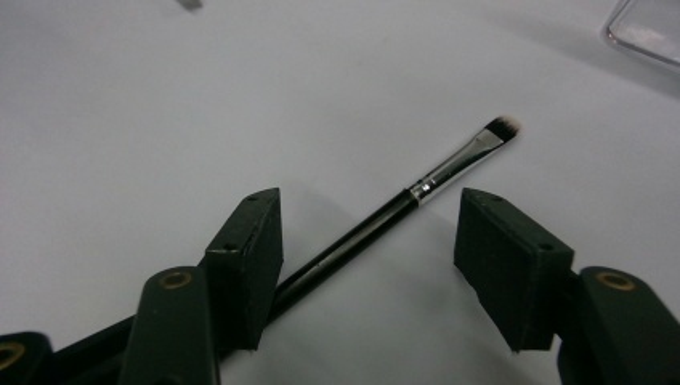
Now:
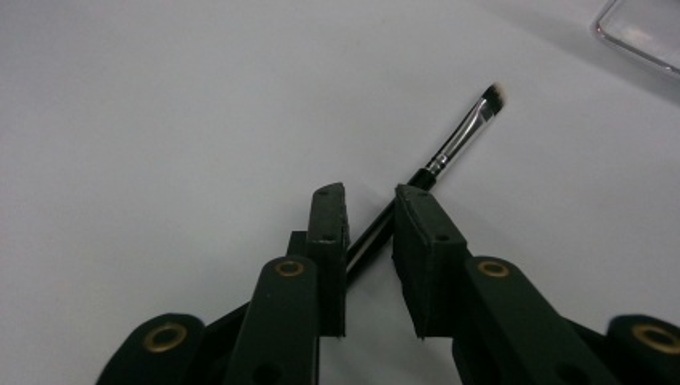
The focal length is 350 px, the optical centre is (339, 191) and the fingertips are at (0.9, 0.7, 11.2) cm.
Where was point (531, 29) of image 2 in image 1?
[538, 40]
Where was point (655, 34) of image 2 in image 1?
[667, 35]
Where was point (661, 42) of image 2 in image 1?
[674, 42]
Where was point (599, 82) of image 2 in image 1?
[614, 90]
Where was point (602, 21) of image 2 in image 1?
[612, 26]
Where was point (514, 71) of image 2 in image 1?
[523, 84]
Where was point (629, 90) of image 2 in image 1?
[648, 96]
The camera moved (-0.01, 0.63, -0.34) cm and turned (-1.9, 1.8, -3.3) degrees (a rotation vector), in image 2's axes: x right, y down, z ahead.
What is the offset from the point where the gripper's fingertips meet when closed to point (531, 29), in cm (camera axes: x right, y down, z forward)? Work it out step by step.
Same point in image 1: (538, 40)
Lens distortion: small
With the camera's turn undone = (538, 40) rotated by (1.9, -1.8, 3.3) degrees = (535, 40)
Disparity in y = 40 - 29 = 11 px
Pixels from centre = 40 - 191 = -151 px
Depth = (focal length * move down - pixels from centre * move ahead) / disparity = (350 * 0.63 - (-151) * (-0.34)) / 11 = (220.5 - 51.34) / 11 = 169.16 / 11 = 15.4 cm
Right of the camera ~ 8.6 cm
Down from the camera ~ -7.2 cm
From the fingertips = (right, down, depth) - fingertips = (8.6, -7.2, 15.4) - (0.9, 0.7, 11.2) = (7.7, -7.9, 4.2) cm
Between the fingers? no
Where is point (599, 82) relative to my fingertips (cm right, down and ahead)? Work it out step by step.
Same point in image 1: (614, 90)
Lens distortion: small
With the camera's turn undone = (614, 90) rotated by (1.9, -1.8, 3.3) degrees = (605, 95)
Disparity in y = 95 - 82 = 13 px
Pixels from centre = 95 - 191 = -96 px
Depth = (focal length * move down - pixels from centre * move ahead) / disparity = (350 * 0.63 - (-96) * (-0.34)) / 13 = (220.5 - 32.64) / 13 = 187.86 / 13 = 14.5 cm
Right of the camera ~ 10.9 cm
Down from the camera ~ -4.6 cm
From the fingertips = (right, down, depth) - fingertips = (10.9, -4.6, 14.5) - (0.9, 0.7, 11.2) = (10.0, -5.3, 3.3) cm
Between the fingers? no
